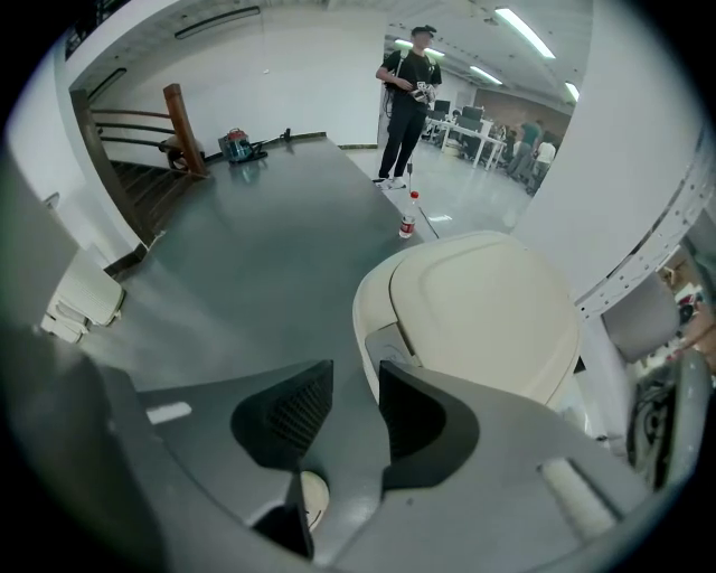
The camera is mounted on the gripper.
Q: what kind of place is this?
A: it looks like an indoor office or workspace with white walls, a smooth grey floor and desks in the background.
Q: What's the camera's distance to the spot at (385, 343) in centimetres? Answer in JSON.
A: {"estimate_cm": 11.7}
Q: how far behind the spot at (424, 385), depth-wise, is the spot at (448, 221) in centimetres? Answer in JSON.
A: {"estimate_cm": 149.0}
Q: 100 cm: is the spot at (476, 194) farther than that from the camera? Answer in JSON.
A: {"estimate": true}
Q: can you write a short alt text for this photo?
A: a fisheye view past black gripper fingers shows a rounded cream object, a bottle with a red cap and a person in black standing nearby.
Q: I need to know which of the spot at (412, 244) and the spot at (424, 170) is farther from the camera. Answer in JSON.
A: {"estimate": "spot at (424, 170)"}
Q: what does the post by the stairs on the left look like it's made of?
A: brown wood
